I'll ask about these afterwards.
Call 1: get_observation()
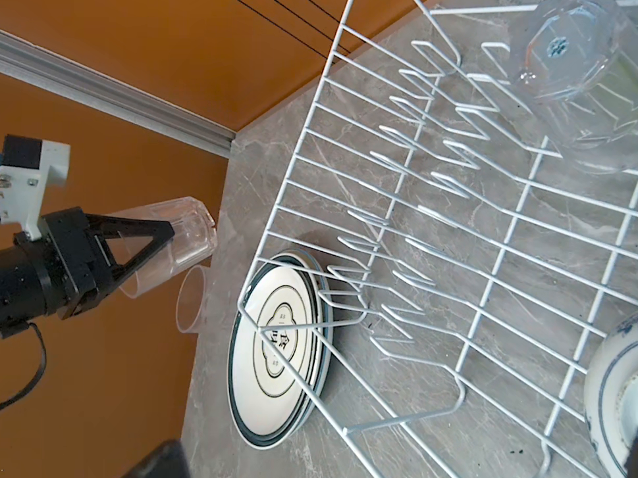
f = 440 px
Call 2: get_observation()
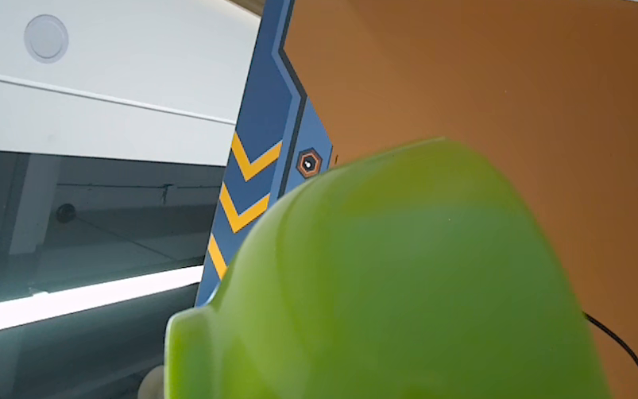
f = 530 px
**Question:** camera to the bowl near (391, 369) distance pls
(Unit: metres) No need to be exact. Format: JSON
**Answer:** {"result_m": 0.07}

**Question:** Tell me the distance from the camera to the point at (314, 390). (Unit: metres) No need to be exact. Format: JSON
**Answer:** {"result_m": 0.08}

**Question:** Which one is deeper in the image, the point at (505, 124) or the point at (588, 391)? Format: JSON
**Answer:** {"result": "point at (505, 124)"}

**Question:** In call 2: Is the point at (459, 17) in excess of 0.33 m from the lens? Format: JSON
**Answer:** {"result": true}

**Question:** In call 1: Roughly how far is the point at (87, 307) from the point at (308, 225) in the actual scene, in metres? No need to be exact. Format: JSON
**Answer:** {"result_m": 0.27}

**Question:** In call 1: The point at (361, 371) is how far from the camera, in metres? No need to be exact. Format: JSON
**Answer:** {"result_m": 0.47}

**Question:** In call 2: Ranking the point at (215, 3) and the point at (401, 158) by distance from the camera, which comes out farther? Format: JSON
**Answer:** {"result": "point at (215, 3)"}

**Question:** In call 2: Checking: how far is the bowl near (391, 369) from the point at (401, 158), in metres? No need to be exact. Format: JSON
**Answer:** {"result_m": 0.04}

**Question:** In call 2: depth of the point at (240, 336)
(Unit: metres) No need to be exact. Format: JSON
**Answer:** {"result_m": 0.09}

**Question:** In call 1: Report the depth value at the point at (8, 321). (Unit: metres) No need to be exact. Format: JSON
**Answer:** {"result_m": 0.39}

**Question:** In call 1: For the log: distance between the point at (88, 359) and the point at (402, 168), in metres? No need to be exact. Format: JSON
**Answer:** {"result_m": 0.58}

